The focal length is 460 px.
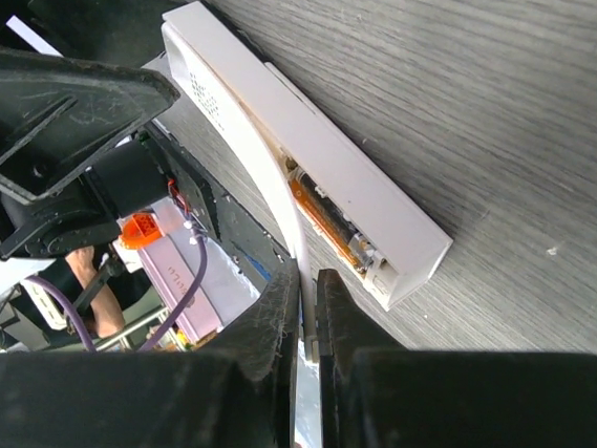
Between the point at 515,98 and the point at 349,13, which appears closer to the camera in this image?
the point at 515,98

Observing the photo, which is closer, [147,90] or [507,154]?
[507,154]

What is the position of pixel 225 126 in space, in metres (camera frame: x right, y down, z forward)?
(-0.029, -0.039, 0.184)

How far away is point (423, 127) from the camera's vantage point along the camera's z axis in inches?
4.99

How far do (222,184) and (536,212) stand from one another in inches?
10.14

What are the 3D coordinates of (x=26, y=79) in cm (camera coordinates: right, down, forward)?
(-10.2, -5.4, 17.3)

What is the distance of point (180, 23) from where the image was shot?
0.620 feet

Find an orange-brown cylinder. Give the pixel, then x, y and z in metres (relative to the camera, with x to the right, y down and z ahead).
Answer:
(325, 216), at (0.009, -0.003, 0.154)

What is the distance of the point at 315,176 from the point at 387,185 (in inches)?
0.93

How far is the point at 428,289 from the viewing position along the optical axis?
0.168 m

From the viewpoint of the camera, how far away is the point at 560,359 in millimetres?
33

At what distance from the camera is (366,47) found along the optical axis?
130 millimetres

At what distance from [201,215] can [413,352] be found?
0.386 meters

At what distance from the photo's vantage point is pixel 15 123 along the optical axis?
192 millimetres

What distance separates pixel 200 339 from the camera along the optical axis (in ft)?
2.506

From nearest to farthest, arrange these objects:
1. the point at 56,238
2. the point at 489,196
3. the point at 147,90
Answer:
the point at 489,196 → the point at 147,90 → the point at 56,238

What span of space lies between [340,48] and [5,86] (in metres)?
0.131

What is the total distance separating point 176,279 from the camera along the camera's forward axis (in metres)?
0.761
